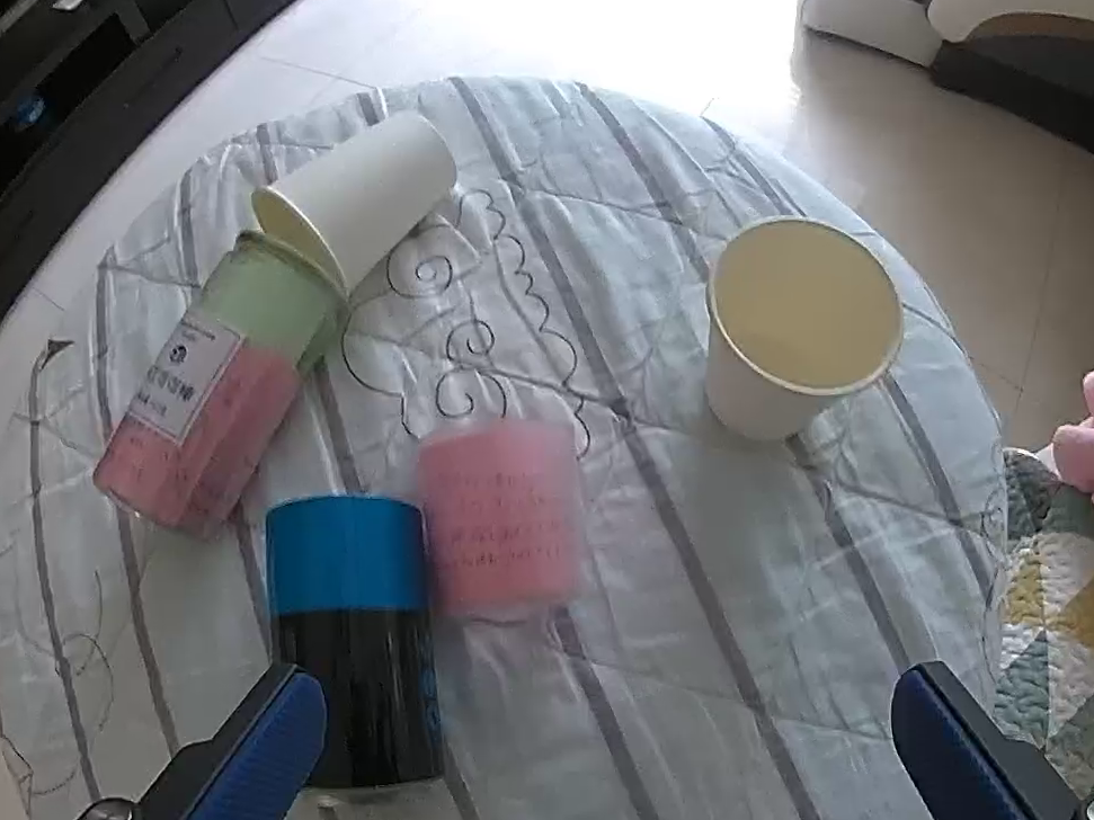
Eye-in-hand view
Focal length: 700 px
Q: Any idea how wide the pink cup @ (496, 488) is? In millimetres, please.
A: roughly 60 millimetres
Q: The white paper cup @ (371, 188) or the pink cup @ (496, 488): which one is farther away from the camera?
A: the white paper cup
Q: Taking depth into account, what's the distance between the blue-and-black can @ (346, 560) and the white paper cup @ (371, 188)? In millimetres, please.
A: roughly 178 millimetres
